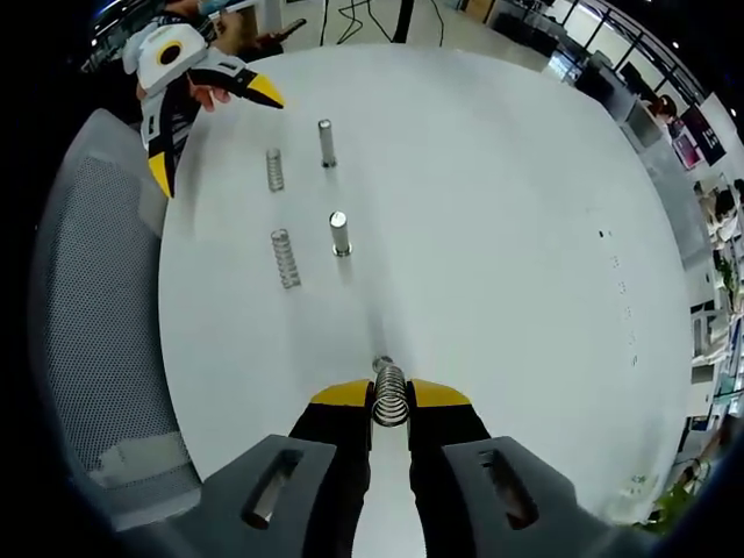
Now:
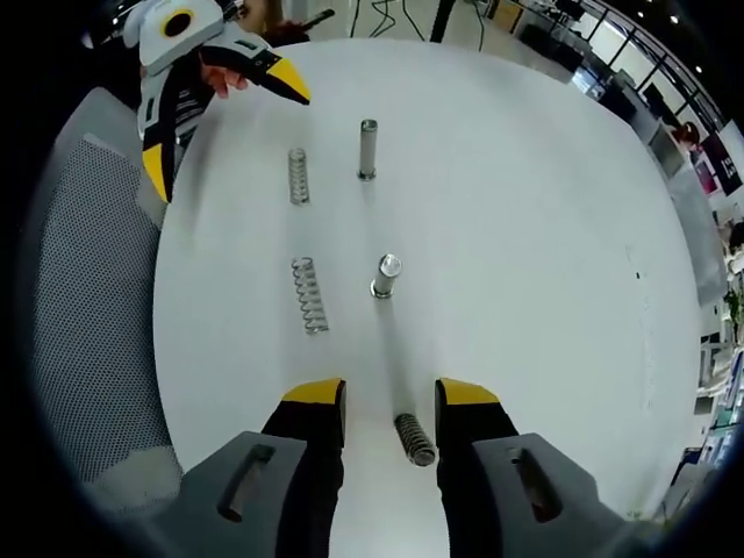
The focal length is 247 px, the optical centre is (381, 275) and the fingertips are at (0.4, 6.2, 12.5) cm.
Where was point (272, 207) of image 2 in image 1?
[255, 196]
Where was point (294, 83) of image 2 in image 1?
[270, 92]
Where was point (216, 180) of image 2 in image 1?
[209, 179]
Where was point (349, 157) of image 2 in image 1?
[315, 151]
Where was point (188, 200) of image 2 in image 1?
[186, 197]
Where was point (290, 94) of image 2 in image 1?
[266, 102]
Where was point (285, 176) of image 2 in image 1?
[264, 170]
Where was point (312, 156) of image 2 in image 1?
[286, 153]
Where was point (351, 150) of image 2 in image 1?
[317, 145]
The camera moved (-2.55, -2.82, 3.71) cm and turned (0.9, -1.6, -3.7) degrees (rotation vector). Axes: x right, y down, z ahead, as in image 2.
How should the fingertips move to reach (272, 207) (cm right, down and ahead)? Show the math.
In image 1: (255, 196)
Lens distortion: too large to triangulate
Estimated depth ≈ 18.6 cm
Right of the camera ≈ -9.0 cm
Down from the camera ≈ -5.7 cm
Offset = (right, down, depth) - fingertips = (-9.0, -5.7, 18.6) - (0.4, 6.2, 12.5) = (-9.4, -11.9, 6.1) cm
Would closing now pinch that exact spot? no
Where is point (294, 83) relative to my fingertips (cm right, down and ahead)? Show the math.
In image 1: (270, 92)
Lens distortion: too large to triangulate
Estimated depth ≈ 13.5 cm
Right of the camera ≈ -6.5 cm
Down from the camera ≈ -14.5 cm
Offset = (right, down, depth) - fingertips = (-6.5, -14.5, 13.5) - (0.4, 6.2, 12.5) = (-6.9, -20.7, 1.0) cm
Would closing now pinch that exact spot? no
